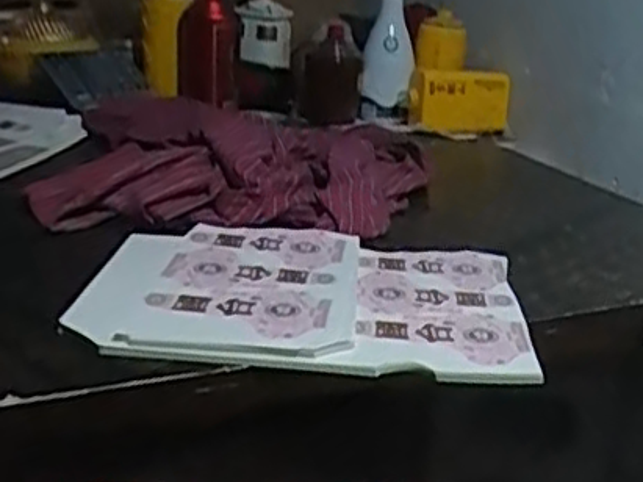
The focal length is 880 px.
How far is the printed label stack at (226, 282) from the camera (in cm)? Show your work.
Endpoints: (60, 316), (355, 328)
Actual span ≈ 25.3 cm
Apparent span = √((355 - 60)² + (328 - 316)²) = 295 px
Distance from the camera = focal length × actual span / apparent span = 880 × 25.3 / 295 = 75.5 cm
